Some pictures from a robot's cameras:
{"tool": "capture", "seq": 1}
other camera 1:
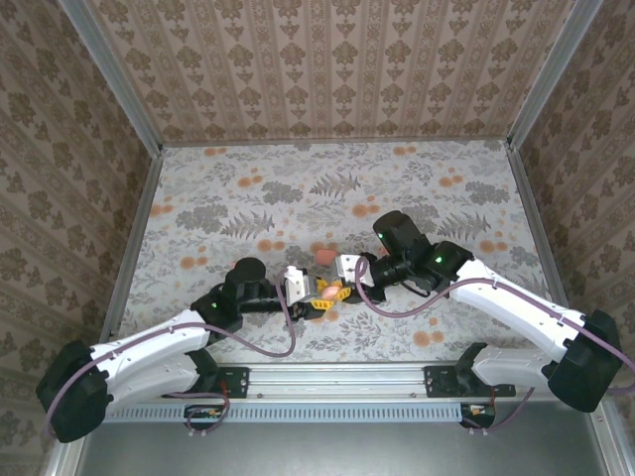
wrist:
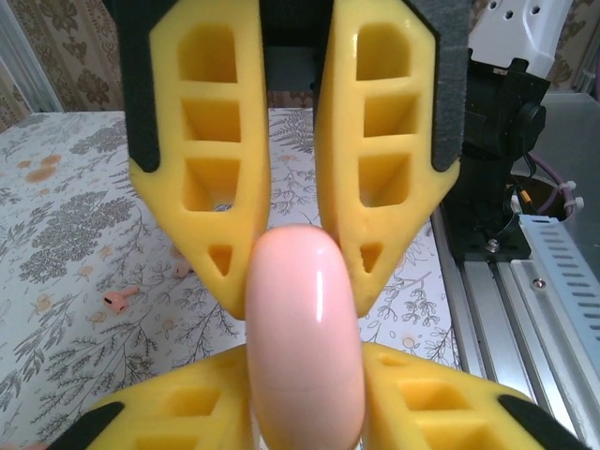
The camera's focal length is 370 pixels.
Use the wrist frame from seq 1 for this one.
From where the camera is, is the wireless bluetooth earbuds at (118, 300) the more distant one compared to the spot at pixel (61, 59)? No
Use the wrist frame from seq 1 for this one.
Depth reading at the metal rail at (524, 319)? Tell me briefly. That's 29.5 centimeters.
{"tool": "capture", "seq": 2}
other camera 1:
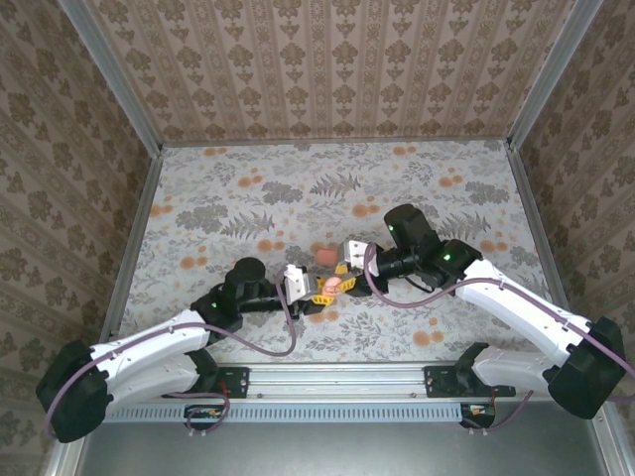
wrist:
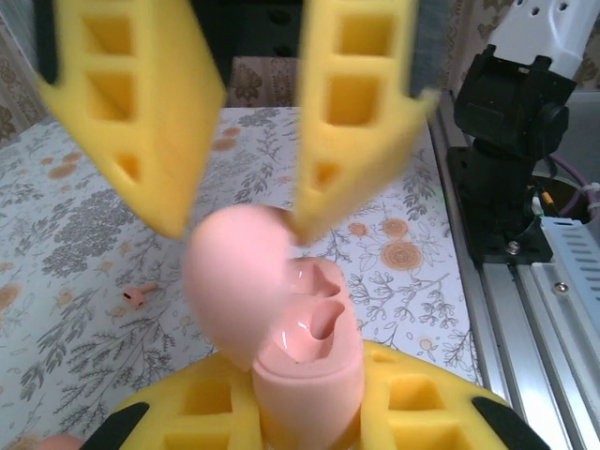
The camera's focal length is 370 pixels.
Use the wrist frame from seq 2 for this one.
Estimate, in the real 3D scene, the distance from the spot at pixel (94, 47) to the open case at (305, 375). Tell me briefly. Around 7.6 centimeters.
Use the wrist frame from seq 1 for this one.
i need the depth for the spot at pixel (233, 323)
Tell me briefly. It's 31.2 centimeters away.
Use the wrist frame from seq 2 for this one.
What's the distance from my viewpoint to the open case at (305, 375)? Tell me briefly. Somewhere near 5.7 centimeters.
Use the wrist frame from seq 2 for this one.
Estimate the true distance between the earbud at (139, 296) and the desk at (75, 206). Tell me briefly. About 21.4 centimeters, straight-line.
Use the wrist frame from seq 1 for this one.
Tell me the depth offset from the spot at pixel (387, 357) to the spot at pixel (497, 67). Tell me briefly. Just about 22.3 centimeters.
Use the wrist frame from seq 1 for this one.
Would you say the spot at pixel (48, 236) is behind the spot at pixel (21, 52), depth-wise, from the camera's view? No
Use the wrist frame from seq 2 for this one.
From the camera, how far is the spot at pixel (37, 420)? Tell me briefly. The depth is 26.4 centimeters.
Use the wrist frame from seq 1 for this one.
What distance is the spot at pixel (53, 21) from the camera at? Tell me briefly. 65.2 centimeters or so.
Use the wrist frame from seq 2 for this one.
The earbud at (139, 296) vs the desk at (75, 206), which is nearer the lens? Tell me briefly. The earbud, it seems.
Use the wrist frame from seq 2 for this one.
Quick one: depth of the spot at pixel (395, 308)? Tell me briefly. It's roughly 31.2 centimeters from the lens.
